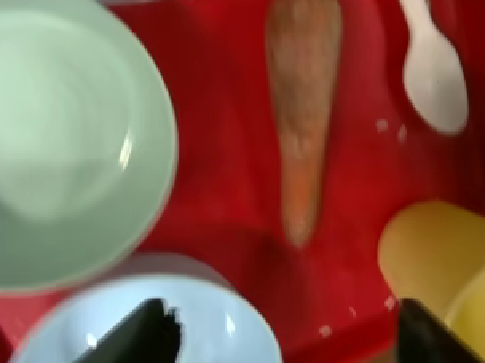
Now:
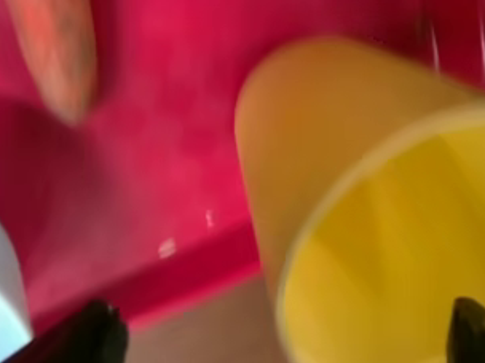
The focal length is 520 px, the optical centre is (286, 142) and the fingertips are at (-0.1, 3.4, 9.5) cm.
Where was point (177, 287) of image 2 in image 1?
[328, 360]
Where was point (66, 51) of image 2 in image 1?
[309, 210]
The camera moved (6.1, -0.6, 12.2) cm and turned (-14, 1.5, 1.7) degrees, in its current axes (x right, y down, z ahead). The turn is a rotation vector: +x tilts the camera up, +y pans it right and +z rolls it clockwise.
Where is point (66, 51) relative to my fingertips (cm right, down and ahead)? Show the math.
In image 1: (309, 210)
Lens distortion: small
Without the rotation = (309, 210) rotated by (14, -1.5, -1.7) degrees = (295, 82)
Disparity in x = 295 − 66 = 229 px
Pixels from centre = 295 − 286 = 9 px
Depth = (focal length × move right − pixels from centre × move ahead) ÷ disparity = (520 × 6.1 − 9 × 12.2) ÷ 229 = (3172 − 109.8) ÷ 229 = 3062.2 ÷ 229 = 13.4 cm
Right of the camera = (x − centre x) × depth ÷ focal length = (66 − 286) × 13.4 ÷ 520 = -5.7 cm
Down from the camera = (y − centre y) × depth ÷ focal length = (51 − 142) × 13.4 ÷ 520 = -2.3 cm
Offset = (right, down, depth) − fingertips = (-5.7, -2.3, 13.4) − (-0.1, 3.4, 9.5) = (-5.6, -5.7, 3.9) cm
If I closed now, would that point be between the fingertips? no
